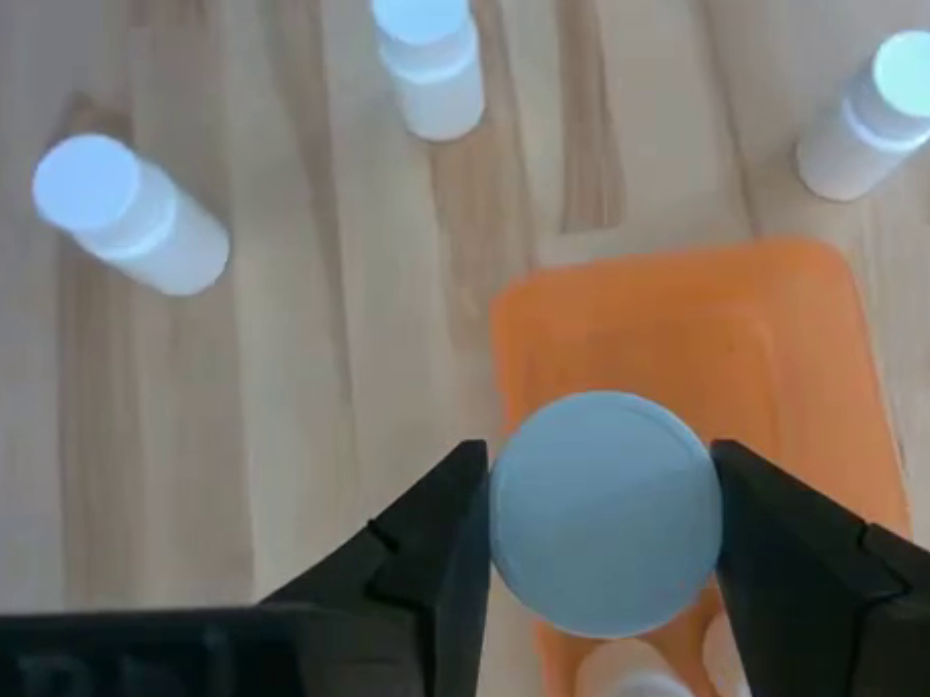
> A list of the two items meant to run from right to left was accidentally written left to right. Which item heads that mistaken list, the round cap at pixel (606, 497) or the bottle at pixel (107, 195)?
the bottle
> A helper must lay a rope straight from the camera to one object. Which requires the longest rope, the round cap at pixel (606, 497) or the bottle at pixel (107, 195)?
the bottle
> To keep a tool well away from the bottle at pixel (107, 195), on which side of the round cap at pixel (606, 497) should it wait, right or left in the image?
right
> To get the orange basket at pixel (714, 330) out of the picture by the shortest sideways route, do I slide it left or right?
right
> Would a gripper nudging the orange basket at pixel (714, 330) straight to the image's vertical midline push it left or right?
left
